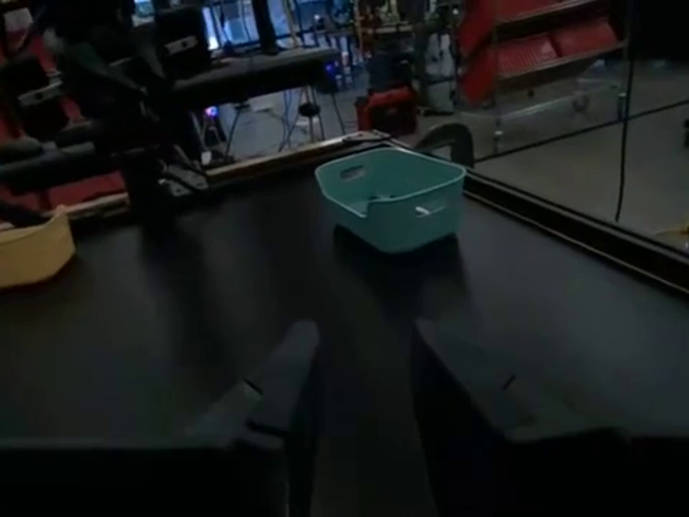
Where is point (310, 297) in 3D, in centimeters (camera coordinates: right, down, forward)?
(-2.9, 3.3, 39.6)

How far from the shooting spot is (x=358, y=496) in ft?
0.741

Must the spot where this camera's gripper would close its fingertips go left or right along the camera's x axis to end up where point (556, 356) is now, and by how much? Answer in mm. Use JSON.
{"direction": "right", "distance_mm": 126}

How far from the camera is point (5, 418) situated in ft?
1.008

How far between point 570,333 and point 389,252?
0.563ft

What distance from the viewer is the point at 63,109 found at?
1.291ft

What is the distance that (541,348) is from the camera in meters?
0.303

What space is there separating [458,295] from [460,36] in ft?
11.910

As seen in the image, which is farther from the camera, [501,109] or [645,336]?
[501,109]

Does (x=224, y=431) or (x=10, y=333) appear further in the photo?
(x=10, y=333)

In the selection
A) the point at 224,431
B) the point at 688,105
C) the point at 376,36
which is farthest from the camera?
the point at 376,36

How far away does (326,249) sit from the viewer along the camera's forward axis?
475 millimetres

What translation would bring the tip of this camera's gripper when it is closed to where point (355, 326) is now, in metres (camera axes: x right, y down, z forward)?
(0.004, 0.031, 0.240)

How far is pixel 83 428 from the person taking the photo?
289 mm

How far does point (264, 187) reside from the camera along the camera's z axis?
27.04 inches

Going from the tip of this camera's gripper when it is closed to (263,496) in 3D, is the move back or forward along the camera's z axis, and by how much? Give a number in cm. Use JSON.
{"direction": "back", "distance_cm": 6.0}

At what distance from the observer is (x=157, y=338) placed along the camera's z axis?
37.1 cm

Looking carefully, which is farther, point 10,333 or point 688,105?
point 688,105

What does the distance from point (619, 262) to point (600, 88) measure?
4.032m

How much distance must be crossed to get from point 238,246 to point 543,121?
361.6 cm

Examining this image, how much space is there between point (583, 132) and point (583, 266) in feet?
11.363

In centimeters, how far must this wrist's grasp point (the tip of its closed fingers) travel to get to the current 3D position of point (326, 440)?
17.0

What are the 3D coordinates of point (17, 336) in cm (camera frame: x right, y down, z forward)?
(-29.7, 7.1, 40.4)

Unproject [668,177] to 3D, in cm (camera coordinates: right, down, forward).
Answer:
(165.2, -41.5, 249.4)

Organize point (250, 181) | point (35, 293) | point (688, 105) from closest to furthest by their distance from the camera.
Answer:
point (35, 293) → point (250, 181) → point (688, 105)

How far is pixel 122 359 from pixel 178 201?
35.4cm

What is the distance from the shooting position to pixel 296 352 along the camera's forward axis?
87mm
